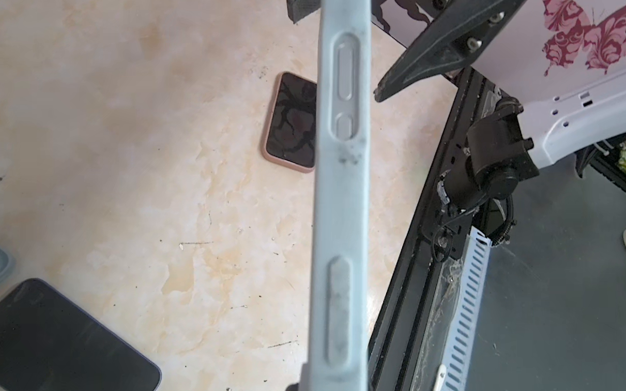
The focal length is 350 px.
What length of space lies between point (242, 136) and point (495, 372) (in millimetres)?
432

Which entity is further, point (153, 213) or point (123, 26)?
point (123, 26)

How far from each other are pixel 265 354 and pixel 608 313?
55.9 centimetres

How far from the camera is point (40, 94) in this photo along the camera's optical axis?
1.303ft

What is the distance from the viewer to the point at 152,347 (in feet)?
1.081

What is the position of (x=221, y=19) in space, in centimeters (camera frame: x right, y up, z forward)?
(-13.7, 24.8, 53.6)

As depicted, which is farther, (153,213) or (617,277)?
(617,277)

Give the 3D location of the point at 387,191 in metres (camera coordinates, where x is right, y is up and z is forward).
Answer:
(0.110, 0.006, 0.502)

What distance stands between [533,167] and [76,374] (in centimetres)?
50.3

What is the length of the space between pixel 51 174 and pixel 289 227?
25.4 cm

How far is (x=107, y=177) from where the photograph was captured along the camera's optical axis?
382 millimetres

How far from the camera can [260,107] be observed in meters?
0.490

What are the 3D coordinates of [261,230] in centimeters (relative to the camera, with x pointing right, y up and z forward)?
(-6.0, -3.9, 41.2)

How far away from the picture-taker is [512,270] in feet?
1.679

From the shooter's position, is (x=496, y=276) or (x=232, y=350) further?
(x=496, y=276)

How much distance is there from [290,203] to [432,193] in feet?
0.745

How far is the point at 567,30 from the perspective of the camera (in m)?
0.595

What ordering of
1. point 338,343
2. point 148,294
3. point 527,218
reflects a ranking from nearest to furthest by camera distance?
point 338,343 < point 148,294 < point 527,218

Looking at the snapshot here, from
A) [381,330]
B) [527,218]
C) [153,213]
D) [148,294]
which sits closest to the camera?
[148,294]

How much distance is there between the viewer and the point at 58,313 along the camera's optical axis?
310 mm

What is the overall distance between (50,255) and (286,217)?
23.8 centimetres

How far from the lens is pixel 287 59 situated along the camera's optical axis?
1.795 feet

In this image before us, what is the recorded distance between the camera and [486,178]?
1.443 feet
